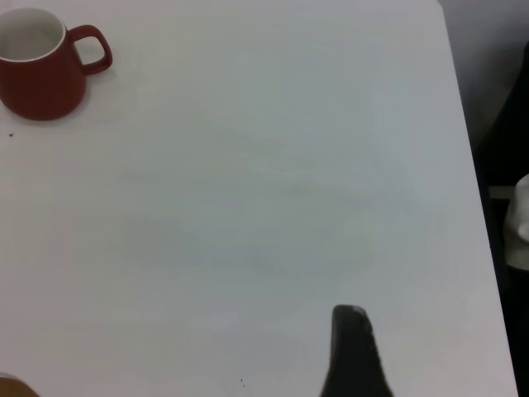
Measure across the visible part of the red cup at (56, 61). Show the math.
Physical size ~ 10.4 cm
Endpoints: (56, 16), (56, 118)
Apparent size = 118 - 16 = 102 px
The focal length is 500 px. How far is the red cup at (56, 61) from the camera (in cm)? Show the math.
Depth = focal length * physical size / apparent size = 500 * 10.4 / 102 = 51.0 cm
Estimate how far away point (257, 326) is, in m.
0.46
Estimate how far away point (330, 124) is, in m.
0.58
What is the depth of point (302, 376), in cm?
44.5
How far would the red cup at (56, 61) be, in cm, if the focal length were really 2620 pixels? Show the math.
Depth = focal length * physical size / apparent size = 2620 * 10.4 / 102 = 267.1 cm
